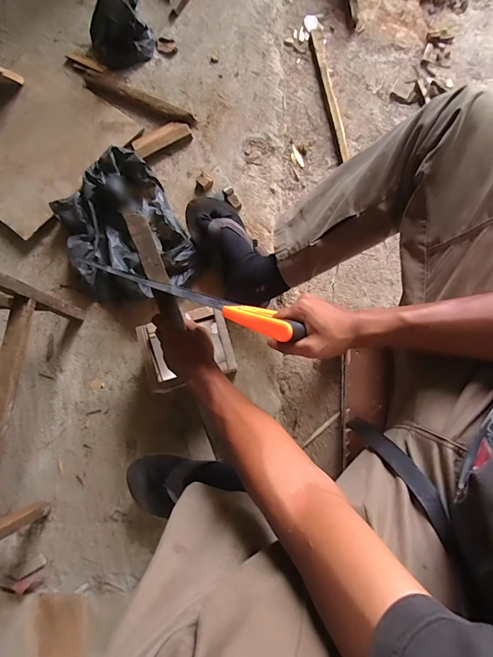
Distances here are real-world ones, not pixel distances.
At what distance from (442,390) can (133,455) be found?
1.862ft

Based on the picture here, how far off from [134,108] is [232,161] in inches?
10.81

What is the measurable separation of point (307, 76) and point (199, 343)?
78.8 cm

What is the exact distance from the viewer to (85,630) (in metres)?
0.65

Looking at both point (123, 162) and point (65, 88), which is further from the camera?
point (65, 88)

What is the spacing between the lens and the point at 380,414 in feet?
1.77

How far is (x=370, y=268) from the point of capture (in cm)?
80.5

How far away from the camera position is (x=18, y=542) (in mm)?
677

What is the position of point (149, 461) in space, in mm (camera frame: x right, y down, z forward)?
(-167, 226, 613)

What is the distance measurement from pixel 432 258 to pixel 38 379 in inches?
29.54

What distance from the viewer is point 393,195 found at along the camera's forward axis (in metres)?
0.50

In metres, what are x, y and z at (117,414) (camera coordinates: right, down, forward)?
(-0.263, 0.171, 0.717)

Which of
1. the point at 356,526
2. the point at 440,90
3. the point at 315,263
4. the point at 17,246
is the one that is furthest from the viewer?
the point at 440,90

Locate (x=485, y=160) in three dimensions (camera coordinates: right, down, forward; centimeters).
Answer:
(28.4, -20.1, 41.5)

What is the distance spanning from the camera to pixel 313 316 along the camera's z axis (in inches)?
16.77

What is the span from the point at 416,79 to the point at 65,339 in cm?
106.1

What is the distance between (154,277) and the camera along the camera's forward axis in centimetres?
56.1

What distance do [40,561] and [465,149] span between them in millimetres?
945

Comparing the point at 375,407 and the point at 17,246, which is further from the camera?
the point at 17,246

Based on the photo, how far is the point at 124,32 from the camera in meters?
0.79

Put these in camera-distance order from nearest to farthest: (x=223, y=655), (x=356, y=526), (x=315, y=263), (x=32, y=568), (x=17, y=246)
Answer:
1. (x=223, y=655)
2. (x=356, y=526)
3. (x=315, y=263)
4. (x=32, y=568)
5. (x=17, y=246)

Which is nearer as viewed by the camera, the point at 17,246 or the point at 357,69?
the point at 17,246

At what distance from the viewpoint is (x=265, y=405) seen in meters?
0.71
